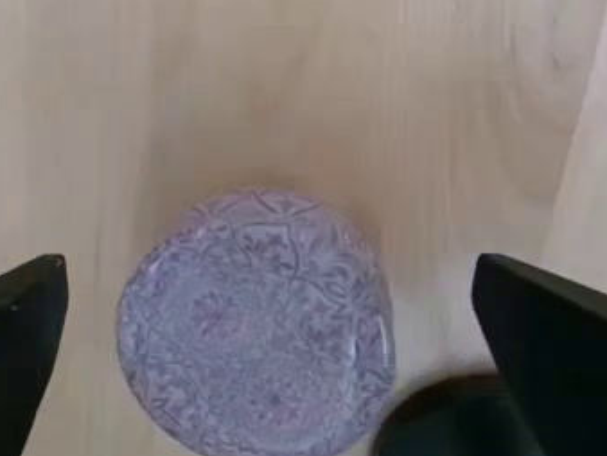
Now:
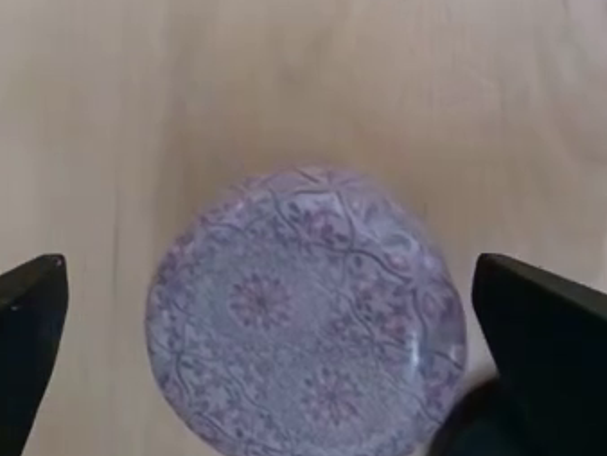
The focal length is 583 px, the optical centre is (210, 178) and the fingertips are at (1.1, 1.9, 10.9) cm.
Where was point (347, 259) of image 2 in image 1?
[292, 285]
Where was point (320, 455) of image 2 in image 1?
[263, 449]
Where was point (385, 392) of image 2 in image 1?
[321, 400]
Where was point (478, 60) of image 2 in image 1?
[434, 101]
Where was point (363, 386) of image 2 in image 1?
[303, 394]
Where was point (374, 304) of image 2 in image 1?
[314, 324]
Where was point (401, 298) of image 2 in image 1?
[337, 321]
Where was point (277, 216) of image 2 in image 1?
[233, 243]
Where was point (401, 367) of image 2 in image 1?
[335, 379]
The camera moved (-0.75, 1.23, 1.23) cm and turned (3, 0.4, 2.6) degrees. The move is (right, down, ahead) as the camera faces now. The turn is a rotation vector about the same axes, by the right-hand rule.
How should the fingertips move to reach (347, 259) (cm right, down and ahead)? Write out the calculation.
Match in image 1: (292, 285)
Lens distortion: small
Without the rotation = (292, 285) rotated by (-3, -0.4, -2.6) degrees = (294, 313)
Disparity in y = 313 - 259 = 54 px
Pixels from centre = 313 - 178 = 135 px
Depth = (focal length * move down - pixels from centre * move ahead) / disparity = (583 * 1.23 - 135 * 1.23) / 54 = (717.09 - 166.05) / 54 = 551.04 / 54 = 10.2 cm
Right of the camera = (x - centre x) * depth / focal length = (347 - 210) * 10.2 / 583 = 2.4 cm
Down from the camera = (y - centre y) * depth / focal length = (259 - 178) * 10.2 / 583 = 1.4 cm
From the fingertips = (right, down, depth) - fingertips = (2.4, 1.4, 10.2) - (1.1, 1.9, 10.9) = (1.3, -0.5, -0.7) cm
Would closing now pinch that exact spot? yes
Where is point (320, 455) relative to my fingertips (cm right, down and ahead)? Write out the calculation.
Match in image 1: (263, 449)
Lens distortion: small
Without the rotation = (263, 449) rotated by (-3, -0.4, -2.6) degrees = (273, 484)
Disparity in x = 273 - 320 = -47 px
Pixels from centre = 273 - 210 = 63 px
Depth = (focal length * move right - pixels from centre * move ahead) / disparity = (583 * (-0.75) - 63 * 1.23) / (-47) = (-437.25 - 77.49) / (-47) = -514.74 / (-47) = 11.0 cm
Right of the camera = (x - centre x) * depth / focal length = (320 - 210) * 11.0 / 583 = 2.1 cm
Down from the camera = (y - centre y) * depth / focal length = (455 - 178) * 11.0 / 583 = 5.2 cm
From the fingertips = (right, down, depth) - fingertips = (2.1, 5.2, 11.0) - (1.1, 1.9, 10.9) = (1.0, 3.3, 0.1) cm
Would closing now pinch that exact spot? no
